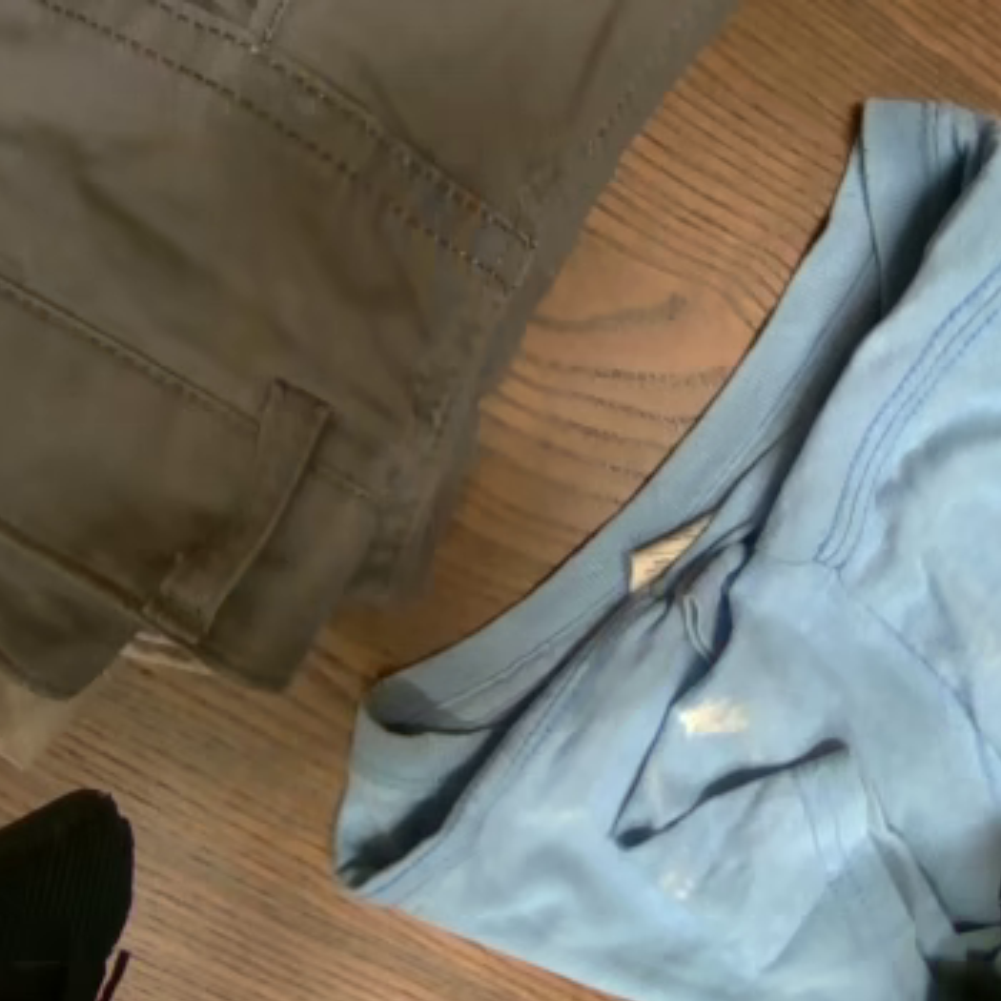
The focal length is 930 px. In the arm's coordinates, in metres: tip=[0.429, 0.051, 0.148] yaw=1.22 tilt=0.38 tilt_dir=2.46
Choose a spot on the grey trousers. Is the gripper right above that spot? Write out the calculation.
Grey trousers: at (110, 255)
Spot straight below the gripper: (496, 584)
Offset right in the picture ~ -0.068 m
Offset up in the picture ~ 0.070 m
Picture right, in the arm's axes = (cos(yaw), sin(yaw)) = (cos(1.22), sin(1.22)) = (0.344, 0.939)
Picture up, in the arm's axes = (-sin(yaw), cos(yaw)) = (-0.939, 0.344)
Move = offset right * picture right + offset up * picture up = -0.068 * (0.344, 0.939) + 0.070 * (-0.939, 0.344) = (-0.089, -0.040) m
Target = tip + move = (0.429, 0.051) + (-0.089, -0.040) = (0.340, 0.011) m
Length of the move = sqrt((-0.089)**2 + (-0.040)**2) = 0.098 m
Lined up (within 0.02 m)? 0.098 >= 0.02, so no
